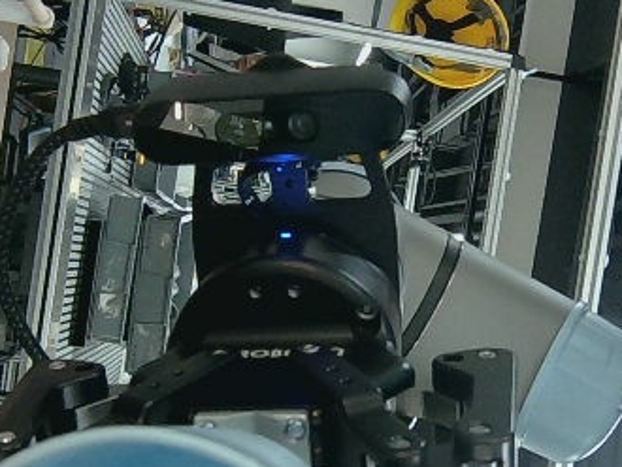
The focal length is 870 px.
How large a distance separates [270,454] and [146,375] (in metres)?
0.09

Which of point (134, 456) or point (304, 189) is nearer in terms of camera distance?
point (134, 456)

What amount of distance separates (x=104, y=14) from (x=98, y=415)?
169.0 centimetres

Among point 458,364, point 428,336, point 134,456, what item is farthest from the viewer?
point 428,336

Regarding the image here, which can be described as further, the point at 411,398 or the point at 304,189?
the point at 304,189

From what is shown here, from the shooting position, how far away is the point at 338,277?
25.2 centimetres

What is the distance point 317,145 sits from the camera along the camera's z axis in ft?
0.89

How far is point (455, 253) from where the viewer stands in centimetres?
38.2

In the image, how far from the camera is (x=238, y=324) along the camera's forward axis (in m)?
0.26

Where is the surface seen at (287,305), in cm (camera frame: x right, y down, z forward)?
(-0.7, 2.1, 25.6)

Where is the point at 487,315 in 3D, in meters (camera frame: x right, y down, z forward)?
(0.077, 0.036, 0.377)

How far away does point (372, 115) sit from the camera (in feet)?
0.87

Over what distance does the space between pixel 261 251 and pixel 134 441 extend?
0.12 metres

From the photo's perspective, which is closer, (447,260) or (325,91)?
(325,91)

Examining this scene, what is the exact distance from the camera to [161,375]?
238 millimetres

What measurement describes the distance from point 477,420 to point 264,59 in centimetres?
13.3

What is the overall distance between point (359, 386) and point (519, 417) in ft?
0.62

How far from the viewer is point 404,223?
38.3 cm

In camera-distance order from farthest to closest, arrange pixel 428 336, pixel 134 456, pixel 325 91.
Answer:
pixel 428 336, pixel 325 91, pixel 134 456

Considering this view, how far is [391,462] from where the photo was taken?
0.616 ft

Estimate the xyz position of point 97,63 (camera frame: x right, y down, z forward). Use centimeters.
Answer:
(-44.1, -35.1, 185.0)

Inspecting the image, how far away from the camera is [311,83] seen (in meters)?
0.26

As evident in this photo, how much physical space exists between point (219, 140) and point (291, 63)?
0.107ft
